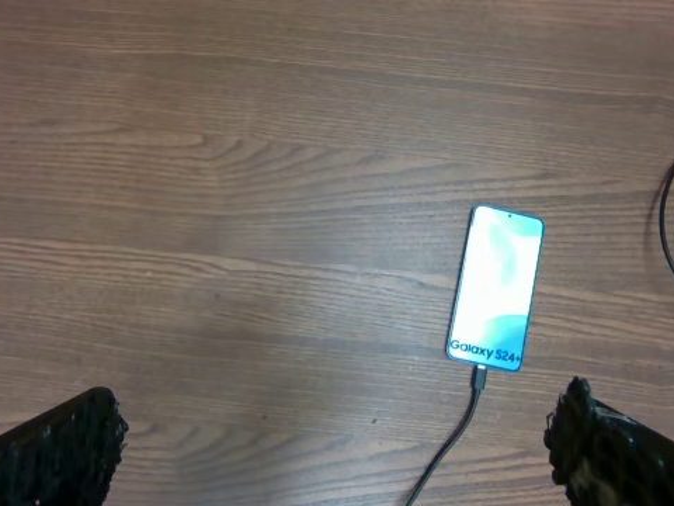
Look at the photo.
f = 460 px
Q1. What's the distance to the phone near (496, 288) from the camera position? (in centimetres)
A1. 45.0 centimetres

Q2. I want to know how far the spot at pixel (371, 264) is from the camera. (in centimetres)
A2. 45.6 centimetres

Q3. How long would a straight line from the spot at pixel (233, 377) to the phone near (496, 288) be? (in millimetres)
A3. 270 millimetres

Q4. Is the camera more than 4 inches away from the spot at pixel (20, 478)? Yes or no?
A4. no

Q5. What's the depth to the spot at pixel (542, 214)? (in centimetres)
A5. 47.2 centimetres

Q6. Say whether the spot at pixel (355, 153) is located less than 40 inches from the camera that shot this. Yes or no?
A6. yes

